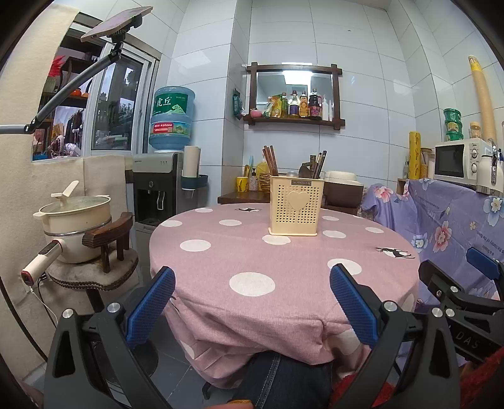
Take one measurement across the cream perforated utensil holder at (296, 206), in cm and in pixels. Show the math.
Actual size ≈ 13.4 cm
Edges: (270, 205), (320, 207)
Apparent size = sqrt((320 - 270)^2 + (207 - 205)^2) = 50 px
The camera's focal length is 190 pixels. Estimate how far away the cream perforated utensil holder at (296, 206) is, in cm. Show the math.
Distance from the camera = focal length * actual size / apparent size = 190 * 13.4 / 50 = 50.9 cm
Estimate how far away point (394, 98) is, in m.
1.06
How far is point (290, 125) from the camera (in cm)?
135.1
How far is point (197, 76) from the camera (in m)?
1.04
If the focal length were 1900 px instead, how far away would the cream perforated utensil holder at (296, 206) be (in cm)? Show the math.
Distance from the camera = focal length * actual size / apparent size = 1900 * 13.4 / 50 = 509.2 cm
